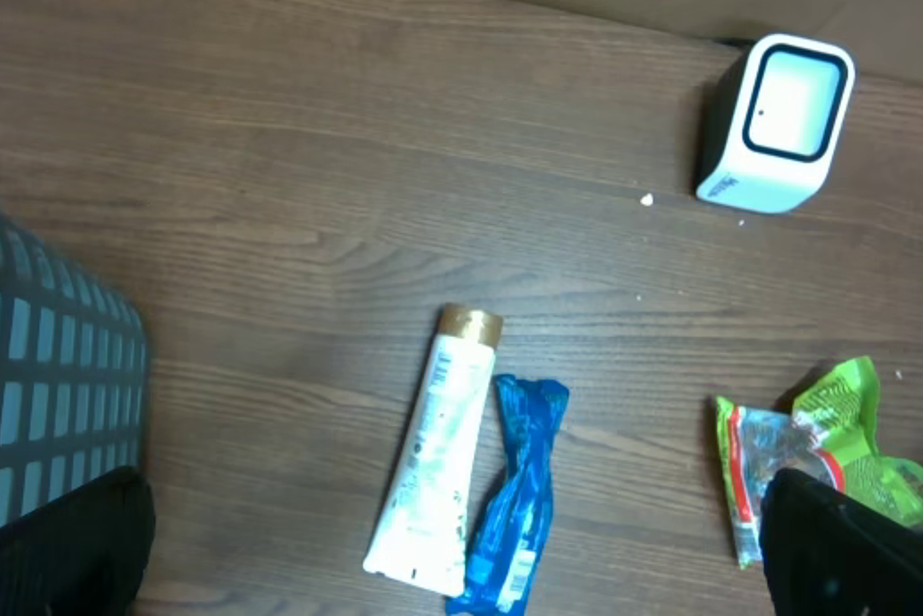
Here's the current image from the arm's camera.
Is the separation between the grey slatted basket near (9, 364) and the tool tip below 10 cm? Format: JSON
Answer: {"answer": false}
